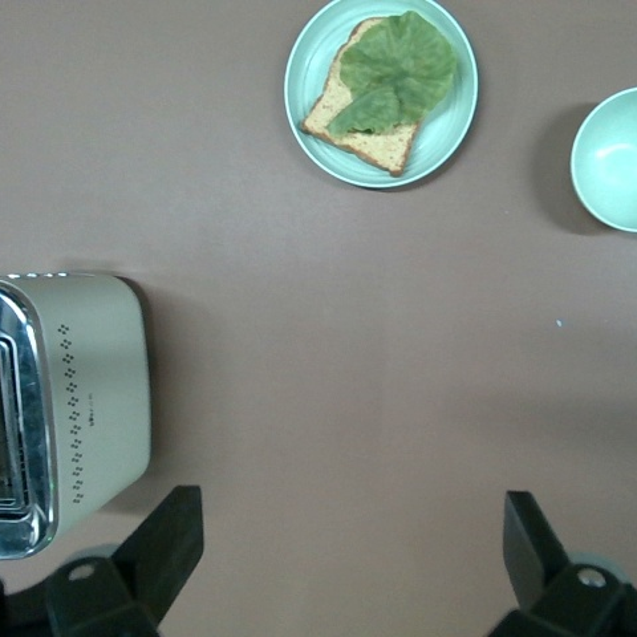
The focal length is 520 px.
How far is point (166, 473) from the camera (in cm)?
62.1
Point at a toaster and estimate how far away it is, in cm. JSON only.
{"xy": [53, 370], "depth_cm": 44.7}
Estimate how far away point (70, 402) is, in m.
0.466
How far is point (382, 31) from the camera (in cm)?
52.3
